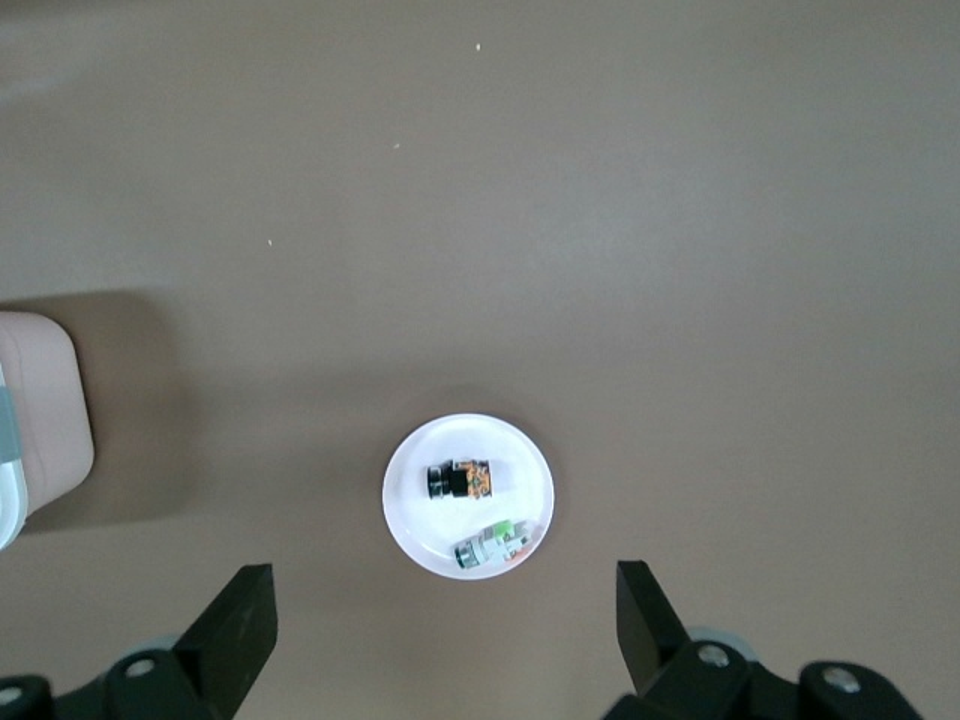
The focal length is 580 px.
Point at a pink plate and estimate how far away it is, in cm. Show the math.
Position in the image: (420, 516)
Edges: (383, 497), (554, 497)
Apparent size = 554 - 383 = 171 px
True size ~ 18.5 cm
Depth = focal length * true size / apparent size = 580 * 18.5 / 171 = 62.7 cm
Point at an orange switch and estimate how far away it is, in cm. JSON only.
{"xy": [461, 479], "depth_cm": 60.8}
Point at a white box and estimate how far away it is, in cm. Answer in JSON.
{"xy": [39, 407], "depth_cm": 54.6}
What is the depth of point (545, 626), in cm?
65.7
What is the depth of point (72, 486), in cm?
61.7
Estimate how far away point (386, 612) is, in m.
0.659
